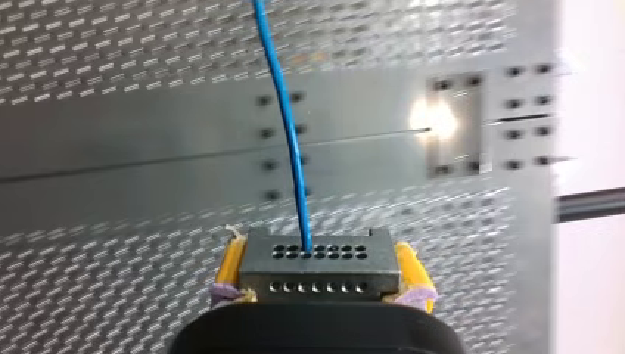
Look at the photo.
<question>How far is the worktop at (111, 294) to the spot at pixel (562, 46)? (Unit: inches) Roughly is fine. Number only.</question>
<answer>20</answer>
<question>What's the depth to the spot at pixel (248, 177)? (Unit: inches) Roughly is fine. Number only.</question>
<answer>17</answer>
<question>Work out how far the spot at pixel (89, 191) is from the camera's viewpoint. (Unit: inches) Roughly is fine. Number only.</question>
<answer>17</answer>
